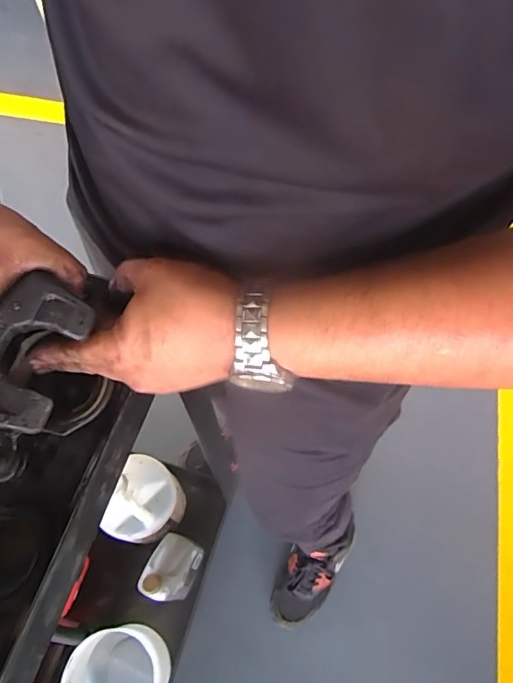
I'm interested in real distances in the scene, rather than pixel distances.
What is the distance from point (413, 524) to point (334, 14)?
1.169 metres

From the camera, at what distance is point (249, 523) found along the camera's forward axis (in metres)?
1.137

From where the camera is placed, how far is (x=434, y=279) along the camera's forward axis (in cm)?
24.5

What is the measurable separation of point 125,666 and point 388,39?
43.26 inches

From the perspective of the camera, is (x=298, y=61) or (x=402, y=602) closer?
(x=298, y=61)

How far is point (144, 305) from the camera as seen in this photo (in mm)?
288

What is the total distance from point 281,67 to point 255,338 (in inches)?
5.43

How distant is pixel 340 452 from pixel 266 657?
2.508 feet

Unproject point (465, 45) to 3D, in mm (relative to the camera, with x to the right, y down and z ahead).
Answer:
(60, -85, 139)

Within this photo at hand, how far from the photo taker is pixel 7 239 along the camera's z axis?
0.292 m

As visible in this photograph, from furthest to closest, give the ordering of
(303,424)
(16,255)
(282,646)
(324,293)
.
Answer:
(282,646)
(303,424)
(16,255)
(324,293)

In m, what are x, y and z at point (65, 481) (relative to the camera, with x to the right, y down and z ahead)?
(-0.145, 0.106, 0.373)

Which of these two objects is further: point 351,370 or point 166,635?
point 166,635

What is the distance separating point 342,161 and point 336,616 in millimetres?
1092

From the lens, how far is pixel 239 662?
3.304ft

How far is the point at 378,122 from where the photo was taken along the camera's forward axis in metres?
0.170

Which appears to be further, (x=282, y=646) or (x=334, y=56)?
(x=282, y=646)

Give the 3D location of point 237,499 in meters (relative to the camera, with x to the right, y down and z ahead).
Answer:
(-0.043, 0.372, 1.147)

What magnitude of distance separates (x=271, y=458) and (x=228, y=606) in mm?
689

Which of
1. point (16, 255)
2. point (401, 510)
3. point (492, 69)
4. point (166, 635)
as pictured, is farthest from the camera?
point (401, 510)

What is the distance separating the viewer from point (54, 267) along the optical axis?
0.299 meters

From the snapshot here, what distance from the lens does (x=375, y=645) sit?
101.0 cm

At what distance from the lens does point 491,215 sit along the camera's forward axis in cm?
31.5
